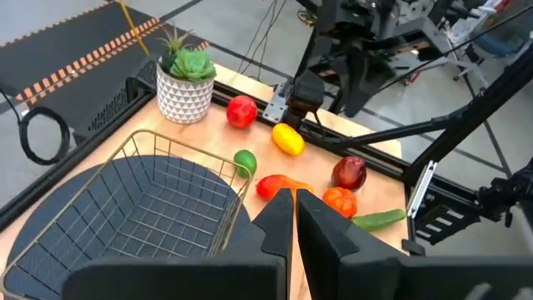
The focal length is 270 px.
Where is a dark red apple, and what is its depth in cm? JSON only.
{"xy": [348, 174], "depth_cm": 62.3}
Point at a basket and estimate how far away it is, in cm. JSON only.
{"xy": [152, 209], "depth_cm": 51.0}
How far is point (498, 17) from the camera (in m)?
3.35
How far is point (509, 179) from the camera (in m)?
0.68
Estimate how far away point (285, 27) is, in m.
3.26
